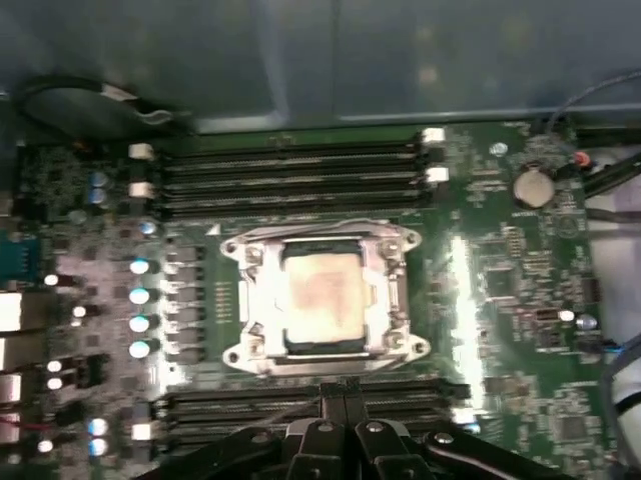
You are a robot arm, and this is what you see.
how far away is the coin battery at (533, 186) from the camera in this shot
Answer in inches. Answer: Depth: 8 in.
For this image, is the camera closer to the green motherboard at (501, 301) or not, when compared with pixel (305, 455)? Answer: No.
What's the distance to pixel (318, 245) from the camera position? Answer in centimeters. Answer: Maybe 20 cm.
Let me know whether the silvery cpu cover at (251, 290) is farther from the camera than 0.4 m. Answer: No.
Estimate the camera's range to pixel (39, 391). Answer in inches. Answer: It's roughly 8 in from the lens.
